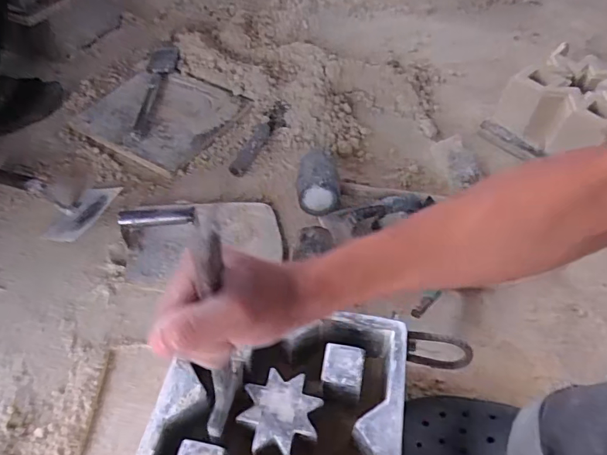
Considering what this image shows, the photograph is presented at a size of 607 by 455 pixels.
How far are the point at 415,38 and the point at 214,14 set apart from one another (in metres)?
0.501

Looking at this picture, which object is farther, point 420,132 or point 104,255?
point 420,132

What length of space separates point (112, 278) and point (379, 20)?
0.928 m

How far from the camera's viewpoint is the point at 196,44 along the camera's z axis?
97.2cm

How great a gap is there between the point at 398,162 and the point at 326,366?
50.6 cm

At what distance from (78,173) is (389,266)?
0.656 meters

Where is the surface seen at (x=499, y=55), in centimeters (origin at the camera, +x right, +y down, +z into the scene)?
(48.1, -42.1, 110.7)

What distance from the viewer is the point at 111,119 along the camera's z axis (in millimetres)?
834

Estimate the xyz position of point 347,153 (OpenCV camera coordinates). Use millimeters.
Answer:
(82, -139, 843)

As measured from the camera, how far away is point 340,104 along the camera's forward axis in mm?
906

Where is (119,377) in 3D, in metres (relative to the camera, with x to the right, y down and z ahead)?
(-0.232, 0.189, 0.568)

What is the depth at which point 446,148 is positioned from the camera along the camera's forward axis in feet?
2.804

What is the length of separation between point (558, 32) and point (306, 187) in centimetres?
97.1

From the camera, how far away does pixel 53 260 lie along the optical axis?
672mm

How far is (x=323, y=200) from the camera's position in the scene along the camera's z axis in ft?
2.288

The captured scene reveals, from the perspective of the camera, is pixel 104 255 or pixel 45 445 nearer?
pixel 45 445

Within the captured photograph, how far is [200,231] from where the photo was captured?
698 millimetres

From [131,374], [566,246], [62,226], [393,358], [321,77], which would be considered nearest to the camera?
[566,246]

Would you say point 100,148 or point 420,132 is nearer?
point 100,148

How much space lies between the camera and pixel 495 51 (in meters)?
1.123

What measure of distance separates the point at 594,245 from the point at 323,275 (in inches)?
7.80

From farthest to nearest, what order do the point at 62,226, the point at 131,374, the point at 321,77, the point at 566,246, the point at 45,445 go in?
the point at 321,77, the point at 62,226, the point at 131,374, the point at 45,445, the point at 566,246

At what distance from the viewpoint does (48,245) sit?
0.682 metres
